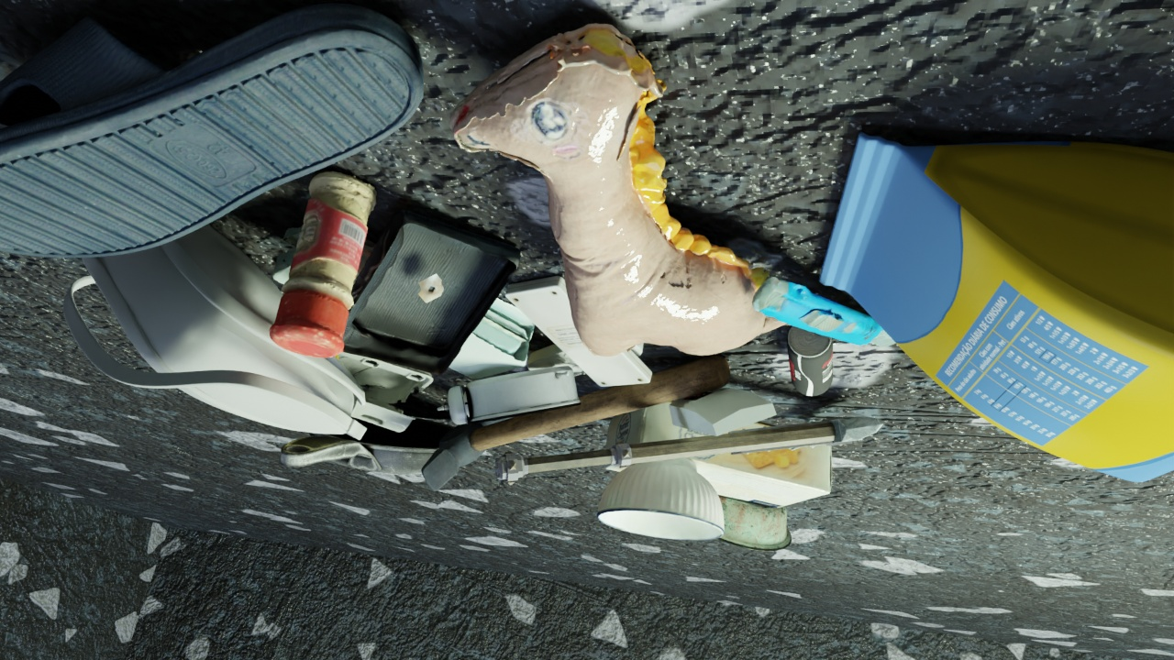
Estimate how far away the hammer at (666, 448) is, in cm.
69.8
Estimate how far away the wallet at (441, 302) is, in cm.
56.3
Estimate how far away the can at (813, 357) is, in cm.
62.0
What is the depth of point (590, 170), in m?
0.422
